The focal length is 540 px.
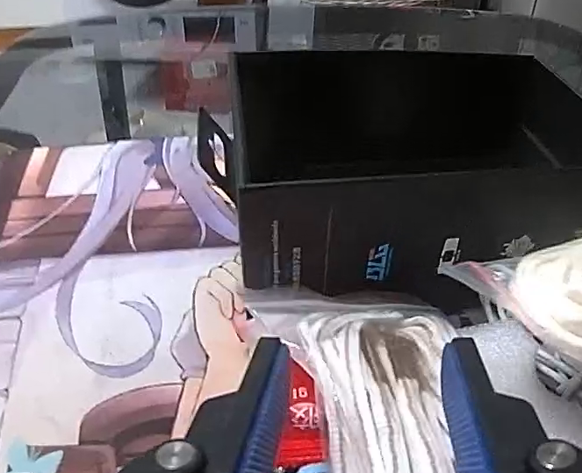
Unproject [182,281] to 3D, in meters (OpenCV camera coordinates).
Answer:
(-0.050, 0.020, 0.242)

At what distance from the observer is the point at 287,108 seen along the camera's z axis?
0.277 metres

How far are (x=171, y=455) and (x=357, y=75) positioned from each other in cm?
23.0

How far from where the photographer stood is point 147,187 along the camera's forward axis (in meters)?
0.296

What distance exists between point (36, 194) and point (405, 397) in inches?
9.52

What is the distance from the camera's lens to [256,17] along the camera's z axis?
0.544 metres

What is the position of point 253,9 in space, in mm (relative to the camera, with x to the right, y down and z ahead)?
(-47, -248, 556)

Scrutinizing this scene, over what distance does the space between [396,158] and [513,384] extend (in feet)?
0.547

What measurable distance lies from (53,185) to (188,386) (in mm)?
163

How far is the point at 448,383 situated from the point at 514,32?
0.562 meters

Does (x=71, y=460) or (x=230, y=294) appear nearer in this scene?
(x=71, y=460)

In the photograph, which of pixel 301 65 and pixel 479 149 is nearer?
pixel 301 65

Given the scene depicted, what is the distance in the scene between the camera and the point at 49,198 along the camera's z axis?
0.939ft

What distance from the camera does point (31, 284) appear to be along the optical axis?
9.30 inches

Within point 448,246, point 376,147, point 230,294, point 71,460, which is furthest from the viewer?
point 376,147

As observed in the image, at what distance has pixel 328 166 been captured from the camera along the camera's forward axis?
304mm

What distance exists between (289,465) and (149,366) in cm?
7.7

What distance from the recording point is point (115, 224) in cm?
27.2

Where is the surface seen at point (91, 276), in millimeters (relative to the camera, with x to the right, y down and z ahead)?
(-94, 19, 242)

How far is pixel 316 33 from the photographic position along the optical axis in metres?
0.521

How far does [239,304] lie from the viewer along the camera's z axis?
232mm

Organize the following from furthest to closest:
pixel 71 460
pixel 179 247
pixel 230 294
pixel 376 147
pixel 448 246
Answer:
pixel 376 147
pixel 179 247
pixel 230 294
pixel 448 246
pixel 71 460

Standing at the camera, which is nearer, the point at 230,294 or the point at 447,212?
the point at 447,212
